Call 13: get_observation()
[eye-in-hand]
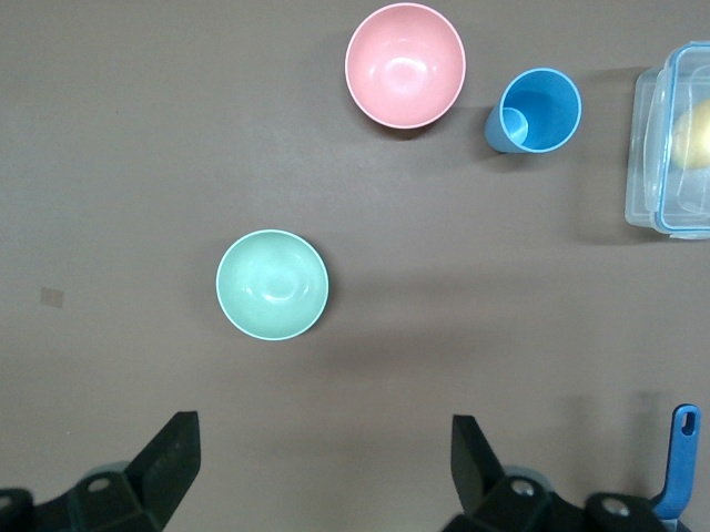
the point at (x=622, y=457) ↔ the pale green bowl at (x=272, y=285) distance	53.9 centimetres.
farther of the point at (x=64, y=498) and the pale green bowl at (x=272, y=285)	The pale green bowl at (x=272, y=285).
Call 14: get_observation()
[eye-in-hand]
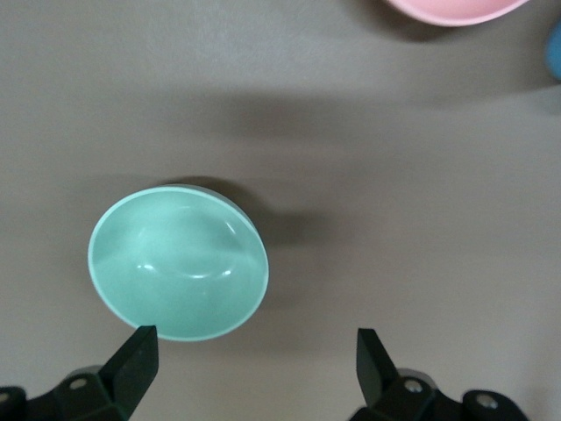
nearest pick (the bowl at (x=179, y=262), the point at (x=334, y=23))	The point at (x=334, y=23).
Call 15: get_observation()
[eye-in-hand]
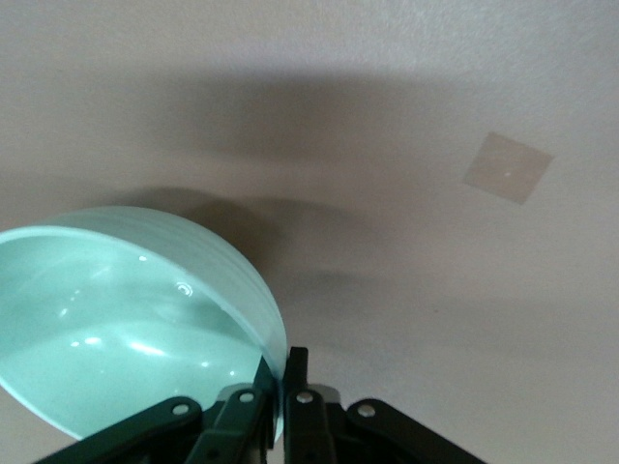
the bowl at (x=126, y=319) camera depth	18.7 centimetres.
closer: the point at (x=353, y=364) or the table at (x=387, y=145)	The table at (x=387, y=145).
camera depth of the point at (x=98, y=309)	18.0 centimetres.
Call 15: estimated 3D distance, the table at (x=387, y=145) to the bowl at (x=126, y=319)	15.2 centimetres.
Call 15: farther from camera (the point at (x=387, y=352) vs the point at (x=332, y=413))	The point at (x=387, y=352).
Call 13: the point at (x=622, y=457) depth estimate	59.2 centimetres.
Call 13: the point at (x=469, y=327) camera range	57.1 centimetres.
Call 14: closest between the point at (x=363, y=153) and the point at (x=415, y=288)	The point at (x=363, y=153).
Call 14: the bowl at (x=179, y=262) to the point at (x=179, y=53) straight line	17.1 centimetres.
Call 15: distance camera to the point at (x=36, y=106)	17.2 centimetres.
